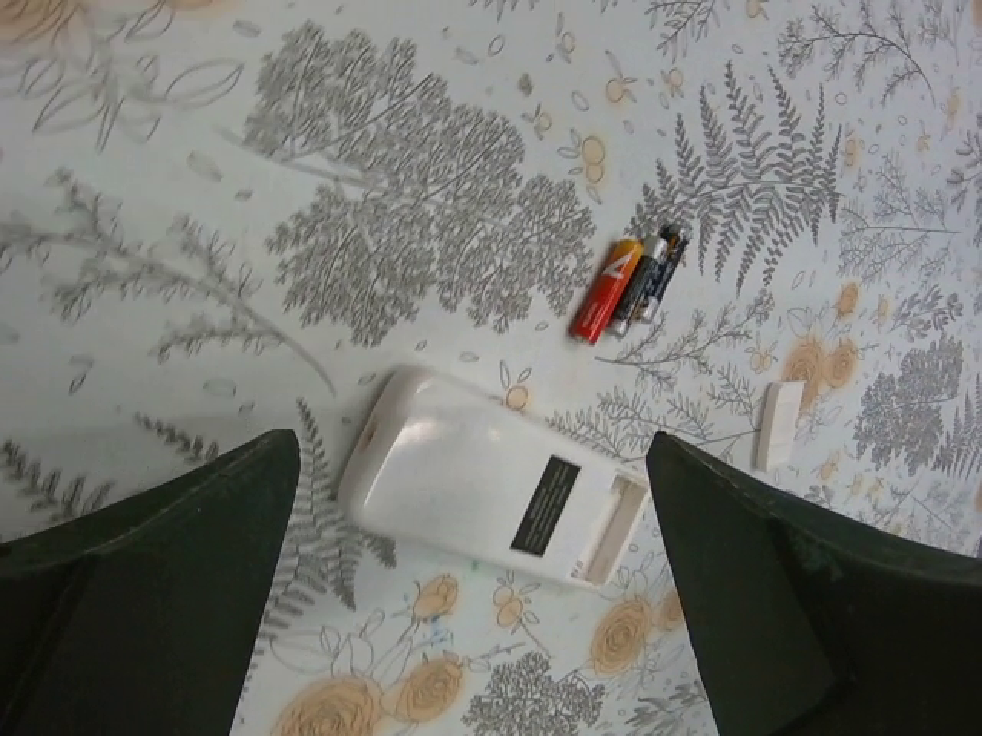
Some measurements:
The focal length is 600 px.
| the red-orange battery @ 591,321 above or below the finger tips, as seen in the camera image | above |
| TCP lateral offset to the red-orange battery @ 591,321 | 4.3 centimetres to the right |
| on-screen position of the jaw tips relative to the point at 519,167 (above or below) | below |
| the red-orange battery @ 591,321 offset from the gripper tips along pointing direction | 7.9 centimetres |
